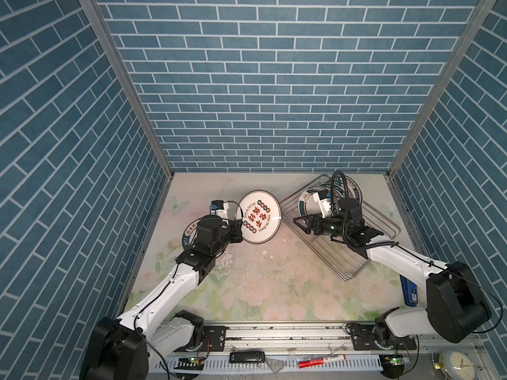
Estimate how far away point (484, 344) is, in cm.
74.4
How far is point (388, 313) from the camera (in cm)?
66.6
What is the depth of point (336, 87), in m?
0.92
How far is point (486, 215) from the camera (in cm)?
72.2
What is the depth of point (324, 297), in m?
0.84
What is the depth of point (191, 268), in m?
0.57
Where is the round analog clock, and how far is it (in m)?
(463, 366), 0.672 m
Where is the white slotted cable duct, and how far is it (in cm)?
(210, 365), 70.9 cm
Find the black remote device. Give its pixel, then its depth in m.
(242, 357), 0.751 m
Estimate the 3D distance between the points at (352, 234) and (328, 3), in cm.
70.5
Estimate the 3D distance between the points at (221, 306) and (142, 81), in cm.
89.4
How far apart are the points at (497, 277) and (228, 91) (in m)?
1.09
